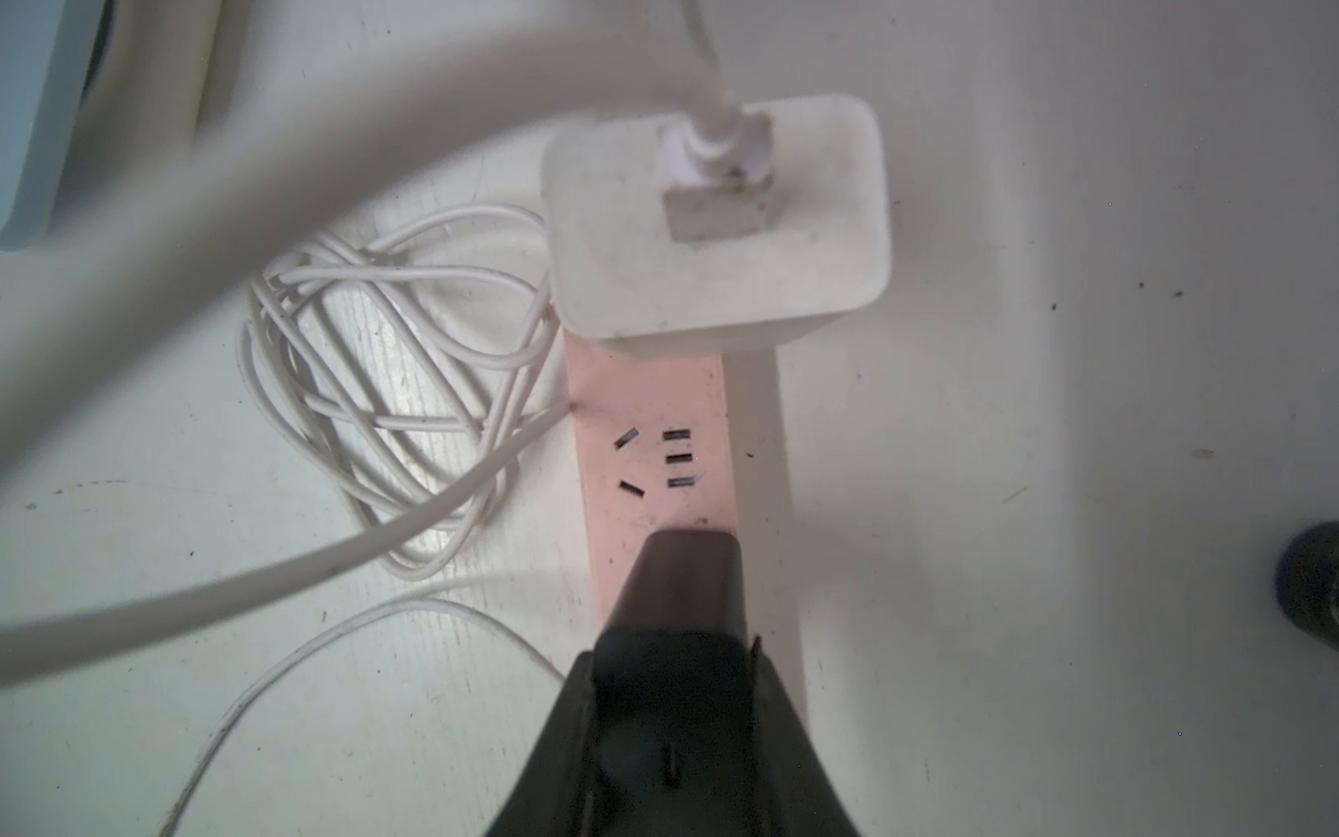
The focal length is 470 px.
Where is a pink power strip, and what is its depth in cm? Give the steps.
Location: (648, 408)
Edge pixels: (580, 475), (731, 458)
Size in pixels = √((731 - 580)² + (475 - 458)²) = 152 px
Real size ≈ 4.2 cm
Depth = focal length × real size / size in pixels = 470 × 4.2 / 152 = 13.0 cm
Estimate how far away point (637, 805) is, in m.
0.082
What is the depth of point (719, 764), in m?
0.081
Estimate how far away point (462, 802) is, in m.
0.172
